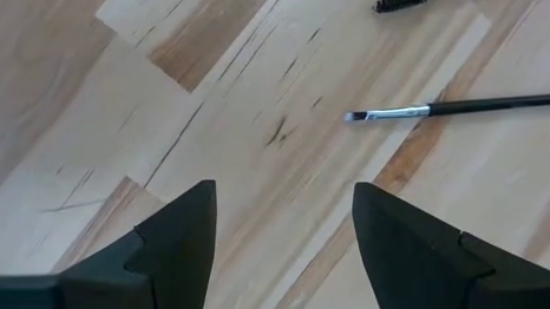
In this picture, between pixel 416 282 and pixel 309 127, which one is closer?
pixel 416 282

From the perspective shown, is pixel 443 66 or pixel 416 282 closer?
pixel 416 282

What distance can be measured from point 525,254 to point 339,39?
0.524 ft

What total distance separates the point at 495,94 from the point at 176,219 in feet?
0.564

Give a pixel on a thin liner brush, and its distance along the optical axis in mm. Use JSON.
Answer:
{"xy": [473, 106], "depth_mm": 182}

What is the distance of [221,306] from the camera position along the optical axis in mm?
167

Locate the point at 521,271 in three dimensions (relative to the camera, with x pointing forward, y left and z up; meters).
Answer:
(0.064, -0.040, -0.019)

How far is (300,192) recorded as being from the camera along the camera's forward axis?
16.7 centimetres

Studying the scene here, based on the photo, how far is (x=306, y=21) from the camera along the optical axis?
152mm

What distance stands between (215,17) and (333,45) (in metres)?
0.050

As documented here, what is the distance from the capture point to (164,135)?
0.144 metres

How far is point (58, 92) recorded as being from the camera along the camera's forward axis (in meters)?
0.130

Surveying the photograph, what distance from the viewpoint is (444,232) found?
0.255ft

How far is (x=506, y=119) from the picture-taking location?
192 millimetres

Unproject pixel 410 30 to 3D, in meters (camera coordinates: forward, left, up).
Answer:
(0.166, -0.059, 0.054)

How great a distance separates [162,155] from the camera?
14.6cm

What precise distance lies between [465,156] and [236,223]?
11.5 centimetres

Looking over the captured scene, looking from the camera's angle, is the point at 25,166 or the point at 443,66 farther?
the point at 443,66

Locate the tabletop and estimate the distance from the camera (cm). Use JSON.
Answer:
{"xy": [19, 74], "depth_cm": 12.6}
